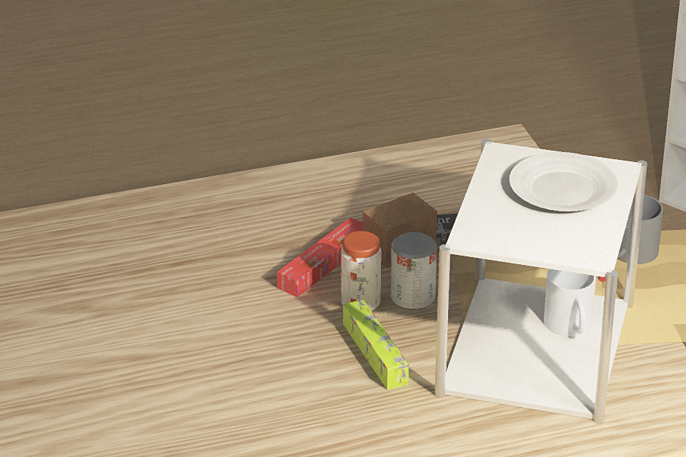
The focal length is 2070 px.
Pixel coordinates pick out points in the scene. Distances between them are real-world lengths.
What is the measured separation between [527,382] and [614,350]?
16.6 cm

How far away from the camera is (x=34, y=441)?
3.125 metres

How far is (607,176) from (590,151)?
83.89 inches

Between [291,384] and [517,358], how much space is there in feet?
1.183

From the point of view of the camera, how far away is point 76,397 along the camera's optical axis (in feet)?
10.537

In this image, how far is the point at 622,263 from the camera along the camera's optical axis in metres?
3.503

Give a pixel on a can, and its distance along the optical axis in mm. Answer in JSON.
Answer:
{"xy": [413, 270], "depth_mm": 3349}

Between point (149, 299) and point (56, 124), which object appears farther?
point (56, 124)

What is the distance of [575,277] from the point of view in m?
3.345

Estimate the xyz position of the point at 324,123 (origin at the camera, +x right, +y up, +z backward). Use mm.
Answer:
(-48, 276, -5421)

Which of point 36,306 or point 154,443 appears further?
point 36,306

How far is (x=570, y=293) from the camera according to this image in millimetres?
3273

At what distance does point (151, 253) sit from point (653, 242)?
853 mm

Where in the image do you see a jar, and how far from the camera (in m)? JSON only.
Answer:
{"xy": [361, 268], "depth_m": 3.333}

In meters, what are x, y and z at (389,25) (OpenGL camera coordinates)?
(0.133, 0.576, -5.856)

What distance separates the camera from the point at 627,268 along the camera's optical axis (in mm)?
3363

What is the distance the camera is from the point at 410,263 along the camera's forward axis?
334.1 cm

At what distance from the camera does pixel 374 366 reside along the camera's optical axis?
325.9 cm
